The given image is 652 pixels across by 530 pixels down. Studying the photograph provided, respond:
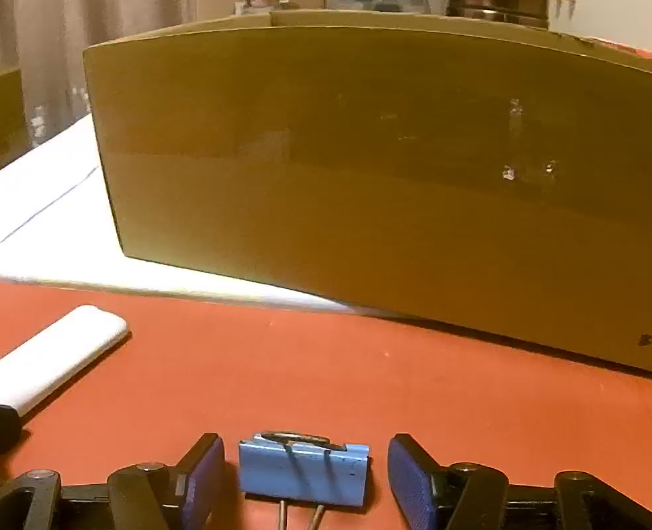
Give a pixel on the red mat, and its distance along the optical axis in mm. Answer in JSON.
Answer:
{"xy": [375, 385], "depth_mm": 198}

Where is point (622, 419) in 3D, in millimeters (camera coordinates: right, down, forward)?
(126, 61, 175)

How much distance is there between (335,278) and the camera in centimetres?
23.8

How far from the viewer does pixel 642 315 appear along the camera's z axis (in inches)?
7.21

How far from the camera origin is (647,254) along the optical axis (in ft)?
0.559

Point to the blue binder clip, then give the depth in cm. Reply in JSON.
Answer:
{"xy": [304, 469], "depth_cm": 13.1}

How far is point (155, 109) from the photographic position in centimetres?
22.5

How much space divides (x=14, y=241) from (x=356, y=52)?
28.4 centimetres

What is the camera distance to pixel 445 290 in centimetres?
21.8

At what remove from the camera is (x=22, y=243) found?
1.018 ft

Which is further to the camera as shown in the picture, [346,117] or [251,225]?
[251,225]

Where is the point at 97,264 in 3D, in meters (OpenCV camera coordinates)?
(-0.139, -0.003, 0.282)

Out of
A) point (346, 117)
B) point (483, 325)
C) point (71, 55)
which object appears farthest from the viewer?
point (71, 55)

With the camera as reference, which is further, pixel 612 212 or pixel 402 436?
pixel 612 212

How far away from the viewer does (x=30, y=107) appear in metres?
1.518

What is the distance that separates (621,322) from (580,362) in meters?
0.029

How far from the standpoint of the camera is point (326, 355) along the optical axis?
0.214m

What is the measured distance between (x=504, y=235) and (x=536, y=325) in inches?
1.83

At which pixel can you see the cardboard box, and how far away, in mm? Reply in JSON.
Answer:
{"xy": [407, 184], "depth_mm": 198}

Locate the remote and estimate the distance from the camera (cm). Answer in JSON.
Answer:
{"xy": [54, 358], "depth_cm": 19.6}
